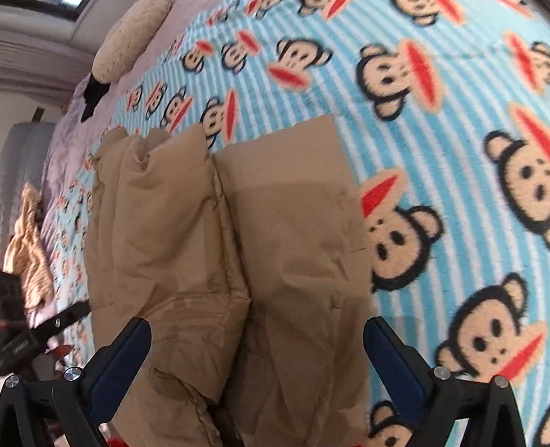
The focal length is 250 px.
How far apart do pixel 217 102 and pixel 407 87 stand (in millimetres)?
238

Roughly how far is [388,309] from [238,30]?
0.399 metres

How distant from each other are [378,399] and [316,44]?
321 millimetres

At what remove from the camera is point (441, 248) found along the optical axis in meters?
0.136

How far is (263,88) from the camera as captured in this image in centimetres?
25.7

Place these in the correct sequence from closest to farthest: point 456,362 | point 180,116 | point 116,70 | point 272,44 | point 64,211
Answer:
point 456,362 < point 272,44 < point 180,116 < point 116,70 < point 64,211

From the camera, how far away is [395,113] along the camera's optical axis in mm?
160

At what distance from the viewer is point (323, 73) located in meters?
0.206

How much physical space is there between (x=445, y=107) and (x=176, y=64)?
0.447 meters

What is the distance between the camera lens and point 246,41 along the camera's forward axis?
0.937ft

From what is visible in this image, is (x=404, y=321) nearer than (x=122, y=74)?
Yes

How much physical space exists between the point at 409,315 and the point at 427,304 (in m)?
0.014

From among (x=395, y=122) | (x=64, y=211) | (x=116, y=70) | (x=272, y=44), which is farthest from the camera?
(x=64, y=211)

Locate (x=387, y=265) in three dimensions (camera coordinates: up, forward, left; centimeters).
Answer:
(-2.7, 15.8, -7.7)

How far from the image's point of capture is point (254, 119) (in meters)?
0.260

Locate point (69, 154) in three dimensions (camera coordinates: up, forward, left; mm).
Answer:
(387, 940, 1026)

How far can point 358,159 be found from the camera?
181 millimetres

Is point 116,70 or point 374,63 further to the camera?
point 116,70

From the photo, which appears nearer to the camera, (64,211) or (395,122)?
(395,122)

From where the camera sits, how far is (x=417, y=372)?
63 mm

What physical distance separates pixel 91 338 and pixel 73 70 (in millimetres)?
2039

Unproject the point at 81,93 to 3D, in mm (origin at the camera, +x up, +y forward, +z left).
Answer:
(860, 1075, 1166)

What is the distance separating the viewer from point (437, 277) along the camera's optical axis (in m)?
0.135
